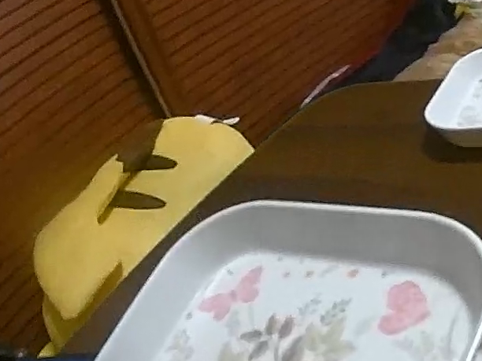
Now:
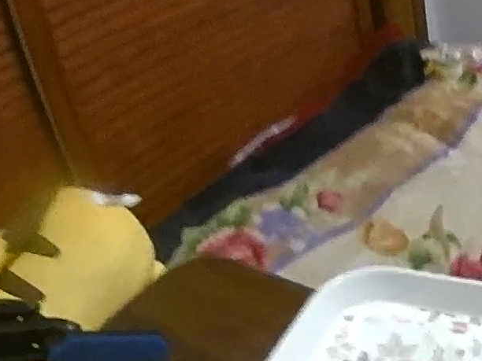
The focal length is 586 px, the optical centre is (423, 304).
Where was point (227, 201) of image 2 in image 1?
hidden
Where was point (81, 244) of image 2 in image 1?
[194, 155]
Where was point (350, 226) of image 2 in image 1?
hidden
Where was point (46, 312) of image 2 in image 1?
[169, 215]
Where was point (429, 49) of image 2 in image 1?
out of view
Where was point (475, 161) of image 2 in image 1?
out of view
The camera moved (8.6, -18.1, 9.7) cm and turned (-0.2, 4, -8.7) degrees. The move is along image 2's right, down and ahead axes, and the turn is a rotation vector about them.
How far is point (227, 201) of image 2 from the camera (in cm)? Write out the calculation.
Same point in image 1: hidden, so can't triangulate
Estimated depth ≈ 84.3 cm
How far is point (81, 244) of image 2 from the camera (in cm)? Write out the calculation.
Same point in image 1: (194, 155)
Lens distortion: too large to triangulate
Estimated depth ≈ 60.5 cm
